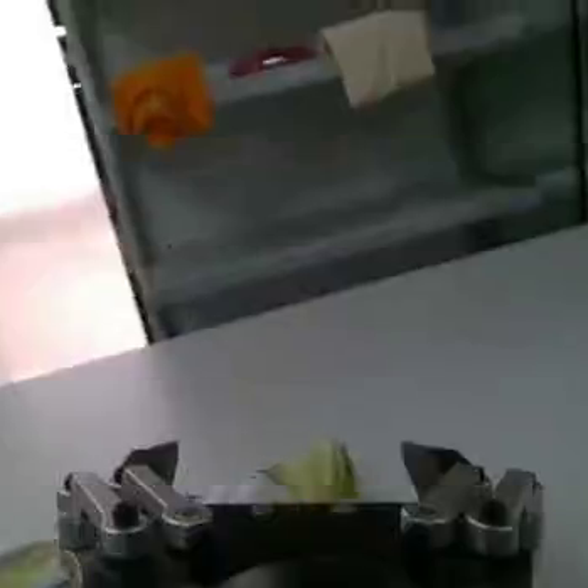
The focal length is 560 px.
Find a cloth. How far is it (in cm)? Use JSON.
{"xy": [378, 44], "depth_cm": 109.3}
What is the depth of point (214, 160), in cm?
144.3
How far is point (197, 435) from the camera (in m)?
0.410
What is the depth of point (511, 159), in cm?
154.2
